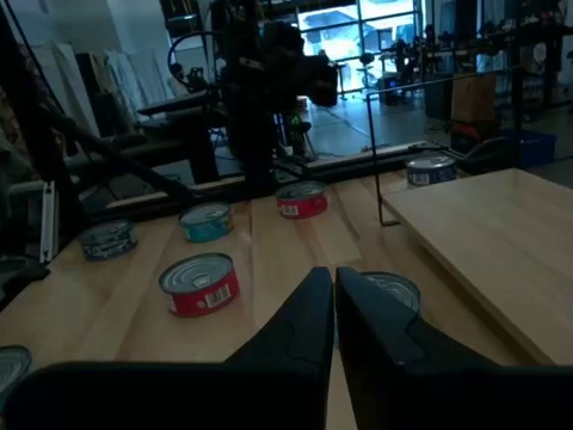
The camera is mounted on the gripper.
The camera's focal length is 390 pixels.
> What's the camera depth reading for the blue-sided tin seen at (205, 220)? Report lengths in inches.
I'd estimate 23.5 in.
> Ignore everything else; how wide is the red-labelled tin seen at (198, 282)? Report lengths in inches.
I'd estimate 2.9 in.
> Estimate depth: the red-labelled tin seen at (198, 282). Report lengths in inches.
Its depth is about 16.5 in.
